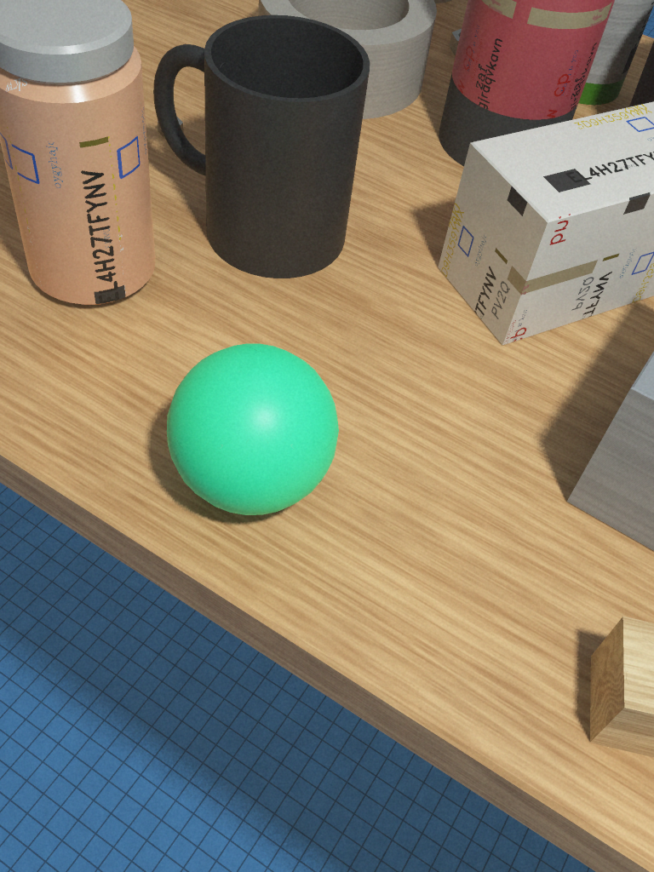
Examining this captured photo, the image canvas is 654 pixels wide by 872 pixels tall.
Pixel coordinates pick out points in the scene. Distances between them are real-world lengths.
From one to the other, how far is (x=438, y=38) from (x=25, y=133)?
1.229 ft

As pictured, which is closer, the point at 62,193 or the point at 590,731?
the point at 590,731

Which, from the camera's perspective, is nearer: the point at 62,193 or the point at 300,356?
the point at 62,193

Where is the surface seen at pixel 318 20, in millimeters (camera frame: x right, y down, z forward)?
(-5, -278, 583)

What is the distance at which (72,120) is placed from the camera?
1.107 ft

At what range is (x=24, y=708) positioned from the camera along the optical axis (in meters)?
1.048

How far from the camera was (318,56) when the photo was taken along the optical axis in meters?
0.423

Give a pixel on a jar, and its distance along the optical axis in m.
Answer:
[77,146], 0.347 m

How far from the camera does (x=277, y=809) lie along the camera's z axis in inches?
39.55

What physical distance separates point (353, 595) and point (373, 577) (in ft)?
0.038

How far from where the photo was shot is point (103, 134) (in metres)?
0.348

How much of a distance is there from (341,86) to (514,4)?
0.103 metres

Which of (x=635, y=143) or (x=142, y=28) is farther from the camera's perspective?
(x=142, y=28)

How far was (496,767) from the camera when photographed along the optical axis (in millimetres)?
303

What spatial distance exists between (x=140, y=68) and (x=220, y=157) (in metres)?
0.062

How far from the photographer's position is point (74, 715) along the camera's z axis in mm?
1048

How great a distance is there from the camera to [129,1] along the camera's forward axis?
0.606 meters

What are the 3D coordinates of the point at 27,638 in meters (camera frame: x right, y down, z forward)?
(-0.379, 0.256, 1.102)
